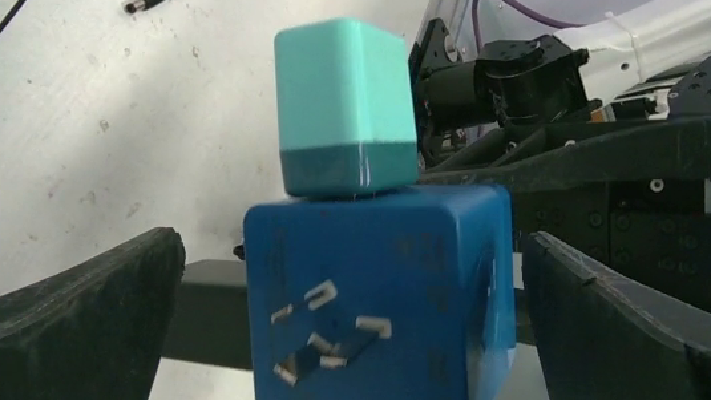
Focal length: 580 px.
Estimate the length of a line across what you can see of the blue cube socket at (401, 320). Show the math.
True size ≈ 7.1 cm
Edges: (250, 326), (513, 317)
Size in the image = √((513 - 250)² + (326 - 317)²) = 263 px
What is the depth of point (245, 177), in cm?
36.1
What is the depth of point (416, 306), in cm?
13.1
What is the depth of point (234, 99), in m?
0.362
